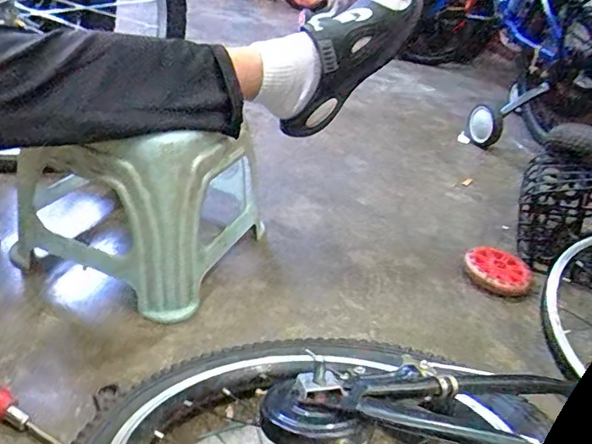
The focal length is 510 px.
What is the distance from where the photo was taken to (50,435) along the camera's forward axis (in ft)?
1.532

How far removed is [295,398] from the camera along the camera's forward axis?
375 millimetres

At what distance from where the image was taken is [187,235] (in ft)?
1.972

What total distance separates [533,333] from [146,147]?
0.550 meters

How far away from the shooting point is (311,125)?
79.2 centimetres

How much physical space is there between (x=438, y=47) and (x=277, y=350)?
5.621 ft

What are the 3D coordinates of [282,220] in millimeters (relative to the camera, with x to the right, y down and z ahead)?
(-23, -2, 882)

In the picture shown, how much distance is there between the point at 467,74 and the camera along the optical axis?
77.60 inches

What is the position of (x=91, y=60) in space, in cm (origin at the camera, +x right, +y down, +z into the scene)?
(-21.5, -17.0, 53.4)

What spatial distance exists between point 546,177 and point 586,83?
0.542 metres

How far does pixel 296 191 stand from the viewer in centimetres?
98.4

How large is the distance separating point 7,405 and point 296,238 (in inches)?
18.90

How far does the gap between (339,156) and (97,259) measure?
0.686 metres

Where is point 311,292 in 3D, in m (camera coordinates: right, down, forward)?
(0.022, 0.101, 0.723)

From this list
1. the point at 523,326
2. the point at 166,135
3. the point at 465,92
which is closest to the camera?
the point at 166,135

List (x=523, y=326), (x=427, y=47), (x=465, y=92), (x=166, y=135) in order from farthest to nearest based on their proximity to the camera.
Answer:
(x=427, y=47)
(x=465, y=92)
(x=523, y=326)
(x=166, y=135)

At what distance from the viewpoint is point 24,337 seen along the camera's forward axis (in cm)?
56.7

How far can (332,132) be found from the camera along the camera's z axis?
1291 millimetres

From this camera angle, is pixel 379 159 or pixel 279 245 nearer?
pixel 279 245

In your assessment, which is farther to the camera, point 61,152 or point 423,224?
point 423,224

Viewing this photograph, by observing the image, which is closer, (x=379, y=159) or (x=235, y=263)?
(x=235, y=263)

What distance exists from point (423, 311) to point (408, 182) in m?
0.414

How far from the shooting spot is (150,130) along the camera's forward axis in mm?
567
